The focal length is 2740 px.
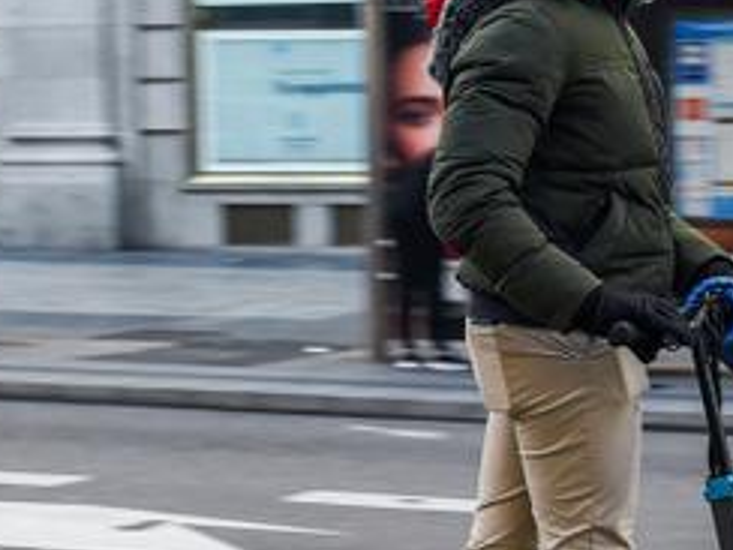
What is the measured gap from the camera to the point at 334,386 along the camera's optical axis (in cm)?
1444

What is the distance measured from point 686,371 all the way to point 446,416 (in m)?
2.00

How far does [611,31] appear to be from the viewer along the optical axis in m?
4.36

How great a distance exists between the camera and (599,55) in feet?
14.2

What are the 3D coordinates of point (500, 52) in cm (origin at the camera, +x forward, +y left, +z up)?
(423, -21, 34)

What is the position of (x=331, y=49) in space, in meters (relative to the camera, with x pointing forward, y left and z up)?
(23.97, 0.29, 1.94)

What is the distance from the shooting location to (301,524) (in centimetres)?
981

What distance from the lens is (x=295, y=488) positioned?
10883 mm

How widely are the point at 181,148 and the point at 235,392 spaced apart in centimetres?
1043

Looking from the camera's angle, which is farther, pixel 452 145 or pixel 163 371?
pixel 163 371

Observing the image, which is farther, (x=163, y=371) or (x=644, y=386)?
(x=163, y=371)

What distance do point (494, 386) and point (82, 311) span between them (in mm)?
14888

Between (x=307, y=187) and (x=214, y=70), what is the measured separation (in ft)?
4.73

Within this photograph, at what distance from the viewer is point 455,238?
14.0 feet

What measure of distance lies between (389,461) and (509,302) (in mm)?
7623

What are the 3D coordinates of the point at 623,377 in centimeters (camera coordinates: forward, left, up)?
(436, -41, -16)

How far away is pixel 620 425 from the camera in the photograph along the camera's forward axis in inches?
173

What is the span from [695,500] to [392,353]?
5503 millimetres

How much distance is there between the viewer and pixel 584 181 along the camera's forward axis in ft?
14.3

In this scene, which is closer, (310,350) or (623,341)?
(623,341)

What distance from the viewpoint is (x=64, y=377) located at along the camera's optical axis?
15.0 m
